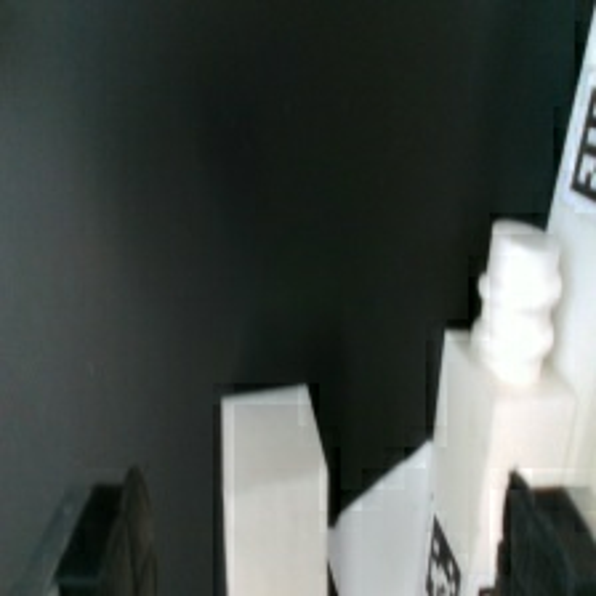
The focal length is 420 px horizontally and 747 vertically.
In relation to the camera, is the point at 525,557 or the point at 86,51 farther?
the point at 86,51

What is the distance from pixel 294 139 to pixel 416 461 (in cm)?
8.7

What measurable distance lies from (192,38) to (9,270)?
0.223ft

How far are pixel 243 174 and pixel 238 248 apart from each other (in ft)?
0.046

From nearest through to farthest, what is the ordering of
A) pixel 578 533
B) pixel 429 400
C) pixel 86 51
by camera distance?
pixel 578 533
pixel 86 51
pixel 429 400

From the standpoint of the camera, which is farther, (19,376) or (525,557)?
(19,376)

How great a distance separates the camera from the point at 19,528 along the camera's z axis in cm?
14.3

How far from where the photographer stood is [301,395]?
0.482 ft

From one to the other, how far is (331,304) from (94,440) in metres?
0.084

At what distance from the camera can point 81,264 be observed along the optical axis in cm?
13.0

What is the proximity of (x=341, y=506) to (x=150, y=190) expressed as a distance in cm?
9.7

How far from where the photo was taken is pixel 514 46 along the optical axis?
14.2 centimetres

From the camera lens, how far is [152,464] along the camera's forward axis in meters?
0.147

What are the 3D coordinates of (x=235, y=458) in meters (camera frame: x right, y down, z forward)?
(-0.020, 0.028, 0.126)

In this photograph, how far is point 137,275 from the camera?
0.134 metres

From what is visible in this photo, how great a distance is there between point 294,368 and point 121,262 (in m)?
0.060

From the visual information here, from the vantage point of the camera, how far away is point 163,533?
153 millimetres

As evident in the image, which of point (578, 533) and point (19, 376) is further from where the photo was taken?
point (19, 376)

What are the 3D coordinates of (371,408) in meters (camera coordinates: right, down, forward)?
(0.026, 0.025, 0.159)

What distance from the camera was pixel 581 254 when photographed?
0.141 m

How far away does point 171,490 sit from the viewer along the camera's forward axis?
0.494ft

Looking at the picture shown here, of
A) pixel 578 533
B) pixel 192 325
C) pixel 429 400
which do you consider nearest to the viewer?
pixel 578 533

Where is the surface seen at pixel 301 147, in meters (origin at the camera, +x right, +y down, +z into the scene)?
(0.000, -0.026, 0.135)
